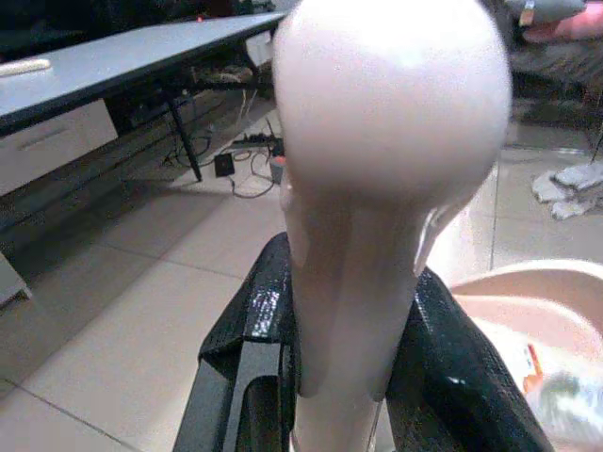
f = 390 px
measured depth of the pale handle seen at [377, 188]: 6 cm.
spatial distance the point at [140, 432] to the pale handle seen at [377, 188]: 95 cm.
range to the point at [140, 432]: 81 cm.
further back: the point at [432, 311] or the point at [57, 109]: The point at [57, 109].
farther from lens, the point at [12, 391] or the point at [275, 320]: The point at [12, 391].
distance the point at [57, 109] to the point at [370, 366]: 76 cm.
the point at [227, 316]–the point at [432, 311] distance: 4 cm.
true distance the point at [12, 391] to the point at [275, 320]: 119 cm.
